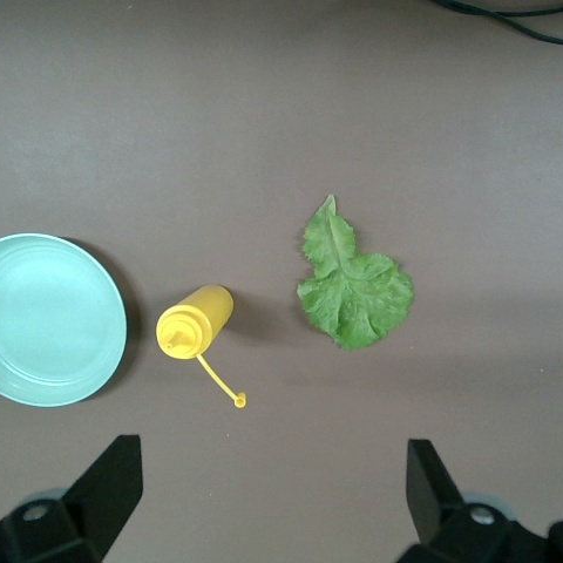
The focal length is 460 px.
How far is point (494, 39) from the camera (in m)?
0.476
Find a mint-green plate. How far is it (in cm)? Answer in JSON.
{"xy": [38, 311], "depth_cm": 52.0}
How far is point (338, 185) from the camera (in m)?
0.501
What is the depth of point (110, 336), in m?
0.518
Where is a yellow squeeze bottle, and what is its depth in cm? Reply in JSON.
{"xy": [191, 323], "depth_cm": 37.5}
